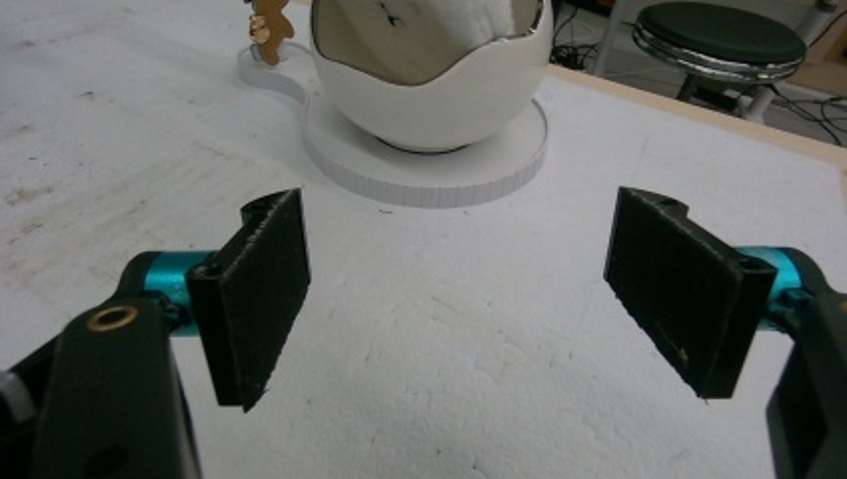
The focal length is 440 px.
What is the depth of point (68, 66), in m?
0.346
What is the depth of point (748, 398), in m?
0.177
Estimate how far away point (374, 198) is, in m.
0.251
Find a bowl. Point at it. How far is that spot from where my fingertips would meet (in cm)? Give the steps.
Where the fingertips would meet: pixel (457, 264), depth ≈ 11.2 cm
Bowl: pixel (462, 84), depth ≈ 20.5 cm
Ahead = object depth − fingertip depth = 20.5 − 11.2 = 9.3 cm
Right of the fingertips ≈ 1.0 cm
Down from the fingertips ≈ -7.9 cm
Total distance = √(ahead² + right² + down²) = √(9.3² + 1.0² + (-7.9)²) = 12.2 cm
